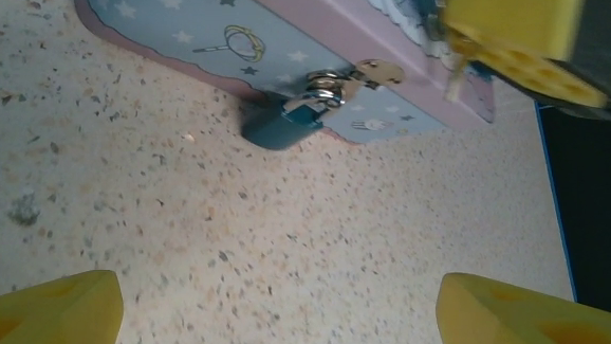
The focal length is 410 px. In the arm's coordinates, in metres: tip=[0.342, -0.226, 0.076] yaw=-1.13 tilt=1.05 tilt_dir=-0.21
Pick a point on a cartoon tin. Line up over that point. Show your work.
Cartoon tin: pixel (178, 4)
Where the gripper would land: (140, 283)
Offset right in the image ≈ -0.018 m (measured in the arm's xy plane; from this camera angle, the point appears right of the landing spot)
Offset up in the image ≈ 0.078 m
Image right, in the arm's axes = (cos(yaw), sin(yaw)) = (cos(-1.13), sin(-1.13)) = (0.427, -0.904)
Image up, in the arm's axes = (-sin(yaw), cos(yaw)) = (0.904, 0.427)
Move = offset right × image right + offset up × image up = -0.018 × (0.427, -0.904) + 0.078 × (0.904, 0.427) = (0.063, 0.050) m
New position = tip + move = (0.342, -0.226) + (0.063, 0.050) = (0.405, -0.176) m
Distance to move = √(0.063² + 0.050²) = 0.080 m
Lined up before the move (within 0.02 m)? 0.080 ≥ 0.02, so no
